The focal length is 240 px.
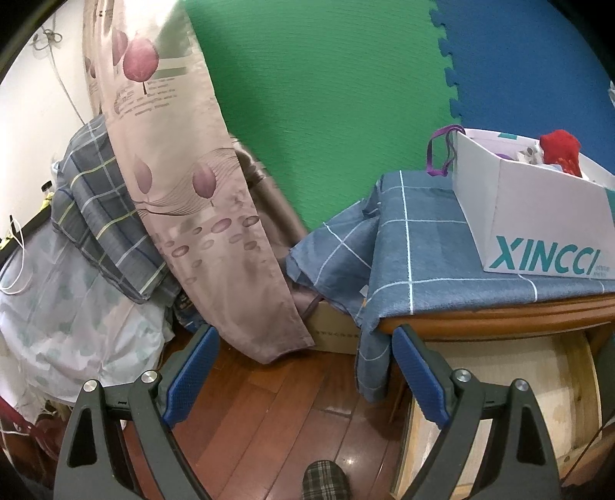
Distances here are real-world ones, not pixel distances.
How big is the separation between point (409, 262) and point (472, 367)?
0.259 m

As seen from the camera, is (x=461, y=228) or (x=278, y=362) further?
(x=278, y=362)

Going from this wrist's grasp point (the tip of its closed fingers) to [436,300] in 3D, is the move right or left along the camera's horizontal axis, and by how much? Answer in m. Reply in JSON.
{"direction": "right", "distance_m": 0.108}

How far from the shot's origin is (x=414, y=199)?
340mm

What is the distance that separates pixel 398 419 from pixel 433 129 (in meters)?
0.706

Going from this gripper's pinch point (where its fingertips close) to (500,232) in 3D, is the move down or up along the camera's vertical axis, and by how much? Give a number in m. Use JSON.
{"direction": "up", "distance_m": 0.061}

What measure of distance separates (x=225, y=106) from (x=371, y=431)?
0.971m

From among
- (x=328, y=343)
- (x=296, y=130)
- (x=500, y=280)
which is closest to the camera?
(x=500, y=280)

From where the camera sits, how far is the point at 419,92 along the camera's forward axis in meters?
0.377

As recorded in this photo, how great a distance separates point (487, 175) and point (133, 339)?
1.006 metres

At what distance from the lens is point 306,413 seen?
0.550 meters

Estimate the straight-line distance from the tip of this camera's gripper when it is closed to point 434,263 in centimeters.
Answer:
15.7

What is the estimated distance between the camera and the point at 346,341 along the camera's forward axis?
24.54 inches

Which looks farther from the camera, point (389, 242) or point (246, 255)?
point (246, 255)

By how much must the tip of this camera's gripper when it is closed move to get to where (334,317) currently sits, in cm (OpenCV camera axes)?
(7.1, 10.3, 43.9)

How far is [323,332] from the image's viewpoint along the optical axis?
624mm

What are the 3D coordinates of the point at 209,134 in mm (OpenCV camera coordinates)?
(-223, -294, 458)

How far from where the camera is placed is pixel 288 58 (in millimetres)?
418

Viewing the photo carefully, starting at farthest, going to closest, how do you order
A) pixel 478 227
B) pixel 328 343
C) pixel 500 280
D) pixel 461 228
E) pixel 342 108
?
pixel 328 343, pixel 342 108, pixel 461 228, pixel 478 227, pixel 500 280

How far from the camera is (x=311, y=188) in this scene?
0.621 metres

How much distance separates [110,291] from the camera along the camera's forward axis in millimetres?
626

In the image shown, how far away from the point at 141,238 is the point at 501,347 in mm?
955

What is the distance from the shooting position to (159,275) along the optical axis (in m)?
0.621

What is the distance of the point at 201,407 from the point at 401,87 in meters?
1.031

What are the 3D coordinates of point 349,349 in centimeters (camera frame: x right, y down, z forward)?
(12.5, 25.3, 64.5)

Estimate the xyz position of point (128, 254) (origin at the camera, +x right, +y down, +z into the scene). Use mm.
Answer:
(-524, -22, 554)
